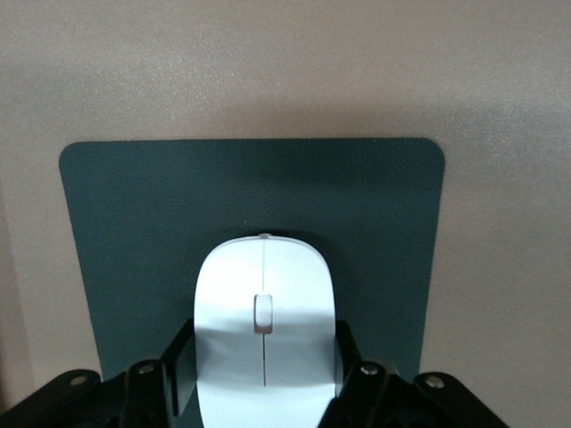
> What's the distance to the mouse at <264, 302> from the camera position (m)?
0.134
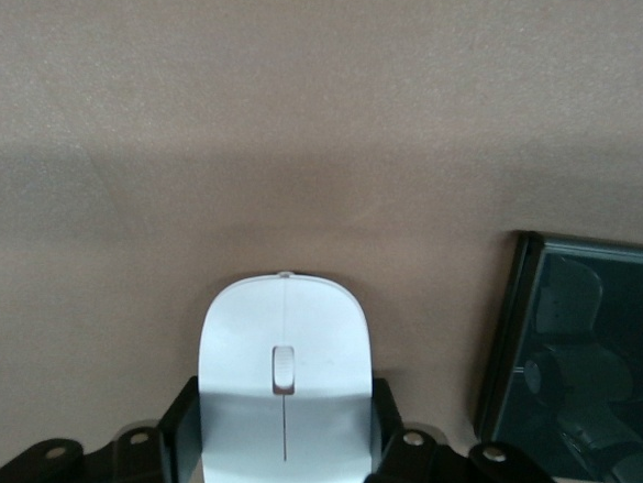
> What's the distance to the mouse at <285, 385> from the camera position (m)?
0.136
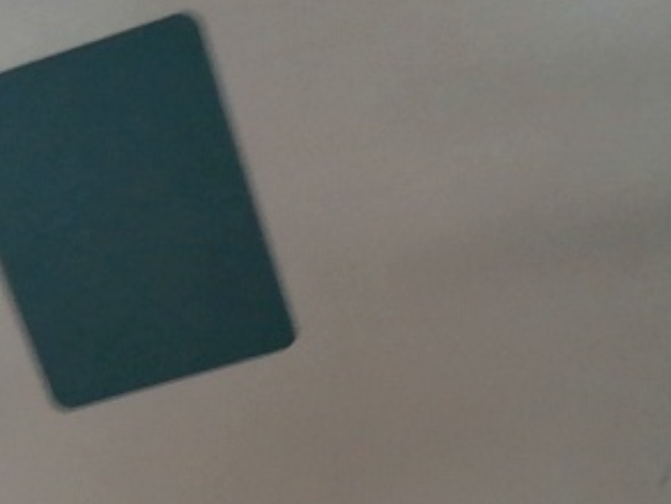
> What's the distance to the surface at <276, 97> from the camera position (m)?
0.524
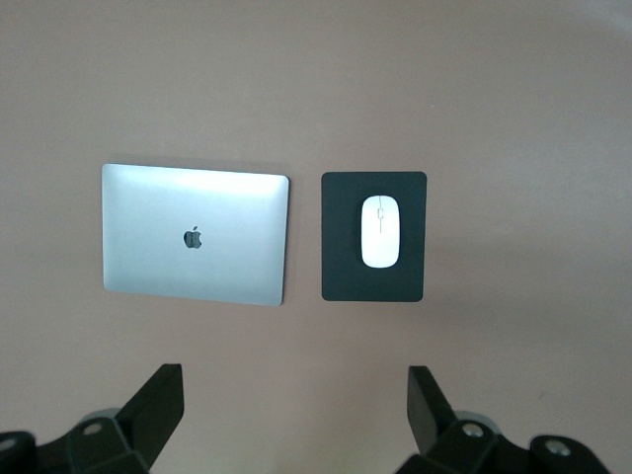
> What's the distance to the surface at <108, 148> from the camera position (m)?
0.618
